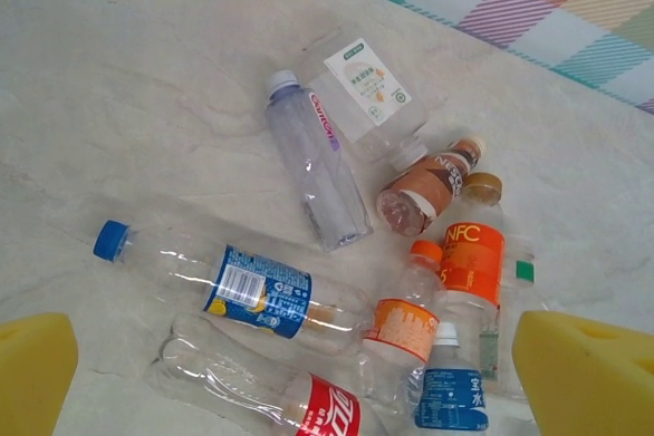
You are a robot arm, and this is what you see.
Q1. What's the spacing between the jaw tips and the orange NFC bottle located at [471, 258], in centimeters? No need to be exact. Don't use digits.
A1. thirty-seven centimetres

